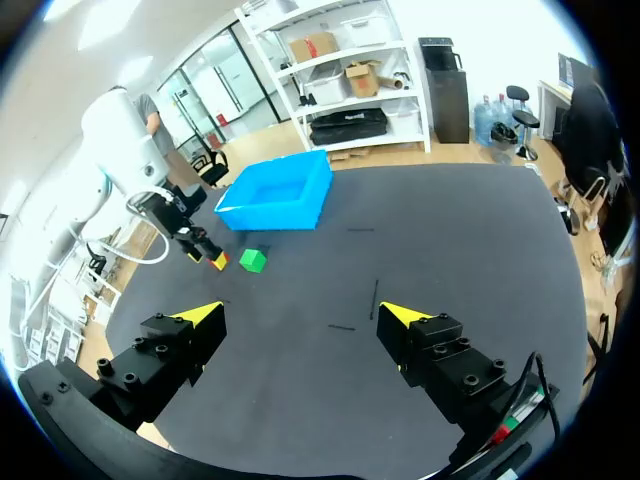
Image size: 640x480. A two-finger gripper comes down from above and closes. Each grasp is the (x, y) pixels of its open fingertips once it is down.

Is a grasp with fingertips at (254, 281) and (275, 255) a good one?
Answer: No

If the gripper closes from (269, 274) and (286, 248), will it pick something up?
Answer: No

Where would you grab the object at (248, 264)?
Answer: [[242, 281], [269, 245]]

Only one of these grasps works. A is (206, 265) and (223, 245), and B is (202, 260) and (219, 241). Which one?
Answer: B

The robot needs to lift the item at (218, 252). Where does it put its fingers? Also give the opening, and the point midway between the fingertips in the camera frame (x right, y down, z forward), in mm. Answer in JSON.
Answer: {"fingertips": [[203, 265], [218, 238]], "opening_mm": 60, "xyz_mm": [-178, 34, 358]}

